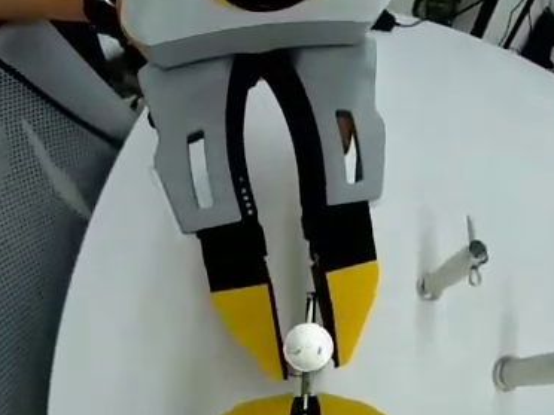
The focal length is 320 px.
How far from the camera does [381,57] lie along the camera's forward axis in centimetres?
31.4

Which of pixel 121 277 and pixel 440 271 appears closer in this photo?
pixel 440 271

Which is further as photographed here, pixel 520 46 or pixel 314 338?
pixel 520 46

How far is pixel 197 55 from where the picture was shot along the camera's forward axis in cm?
8.9

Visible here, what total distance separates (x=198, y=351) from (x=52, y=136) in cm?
19.6

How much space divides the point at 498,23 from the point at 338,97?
6.538 ft

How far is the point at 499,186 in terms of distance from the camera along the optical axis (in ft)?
0.738

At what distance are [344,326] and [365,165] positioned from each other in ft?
0.210

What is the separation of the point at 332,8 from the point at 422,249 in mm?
167

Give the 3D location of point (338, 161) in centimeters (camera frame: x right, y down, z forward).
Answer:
(2.2, -1.7, 11.0)

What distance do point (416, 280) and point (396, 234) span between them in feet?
0.112

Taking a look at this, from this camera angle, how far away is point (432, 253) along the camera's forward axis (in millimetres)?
194

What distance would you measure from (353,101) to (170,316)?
0.503ft

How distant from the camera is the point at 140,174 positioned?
230mm

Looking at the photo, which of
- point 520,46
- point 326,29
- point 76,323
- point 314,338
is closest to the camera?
point 326,29

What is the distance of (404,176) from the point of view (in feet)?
0.745

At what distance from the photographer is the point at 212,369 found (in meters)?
0.159

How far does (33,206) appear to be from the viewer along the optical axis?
0.615ft

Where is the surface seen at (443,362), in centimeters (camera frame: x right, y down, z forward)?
(10.1, 9.1, 15.6)

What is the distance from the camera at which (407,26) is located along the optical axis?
363 millimetres

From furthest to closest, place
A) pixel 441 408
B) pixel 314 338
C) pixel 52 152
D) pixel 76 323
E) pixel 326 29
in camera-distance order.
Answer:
pixel 52 152 → pixel 76 323 → pixel 441 408 → pixel 314 338 → pixel 326 29

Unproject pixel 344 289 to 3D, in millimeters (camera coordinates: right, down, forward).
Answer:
(26, 32, 118)
